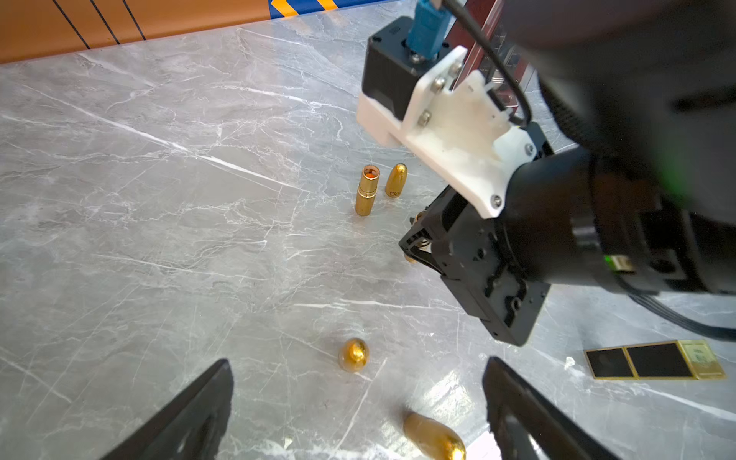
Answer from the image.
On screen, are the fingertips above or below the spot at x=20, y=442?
above
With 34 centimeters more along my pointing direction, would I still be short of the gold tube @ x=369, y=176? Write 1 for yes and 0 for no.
0
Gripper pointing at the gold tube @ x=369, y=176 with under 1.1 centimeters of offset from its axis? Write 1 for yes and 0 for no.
0
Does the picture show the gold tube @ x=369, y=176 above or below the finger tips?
above
